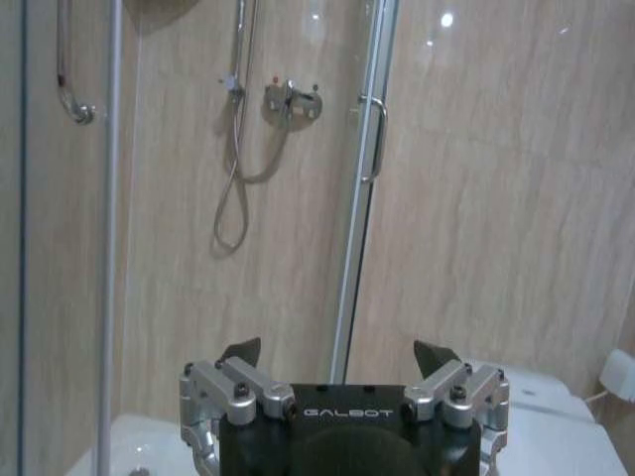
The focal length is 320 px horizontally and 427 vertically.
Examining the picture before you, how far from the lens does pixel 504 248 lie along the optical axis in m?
1.297

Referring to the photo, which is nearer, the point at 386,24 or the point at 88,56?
the point at 386,24

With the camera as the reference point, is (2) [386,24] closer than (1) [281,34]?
Yes

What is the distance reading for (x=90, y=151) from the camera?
1.041 metres

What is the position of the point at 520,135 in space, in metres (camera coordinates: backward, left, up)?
(-1.259, -0.763, 0.306)

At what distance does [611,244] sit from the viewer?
129.2 cm

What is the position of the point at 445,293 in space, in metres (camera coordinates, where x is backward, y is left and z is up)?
(-1.312, -0.494, -0.158)

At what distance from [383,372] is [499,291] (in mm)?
528

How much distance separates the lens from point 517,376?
1.156 m

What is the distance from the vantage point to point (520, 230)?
1291 millimetres

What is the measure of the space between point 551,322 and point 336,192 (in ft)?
3.145

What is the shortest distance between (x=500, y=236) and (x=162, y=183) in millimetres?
1341

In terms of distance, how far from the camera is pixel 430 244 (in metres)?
1.295

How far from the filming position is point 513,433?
0.939 m

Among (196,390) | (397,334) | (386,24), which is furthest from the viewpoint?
(397,334)

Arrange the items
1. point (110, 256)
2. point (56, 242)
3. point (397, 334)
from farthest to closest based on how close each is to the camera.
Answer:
point (397, 334), point (56, 242), point (110, 256)

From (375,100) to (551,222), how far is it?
3.028ft

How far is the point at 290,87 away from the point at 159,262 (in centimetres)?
72.8

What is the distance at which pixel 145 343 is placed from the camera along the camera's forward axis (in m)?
1.329

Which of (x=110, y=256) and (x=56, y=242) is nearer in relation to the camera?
(x=110, y=256)

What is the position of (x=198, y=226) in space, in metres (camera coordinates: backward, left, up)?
(-1.283, 0.489, 0.042)

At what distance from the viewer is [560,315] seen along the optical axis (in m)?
1.320

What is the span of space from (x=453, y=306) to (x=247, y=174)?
913mm
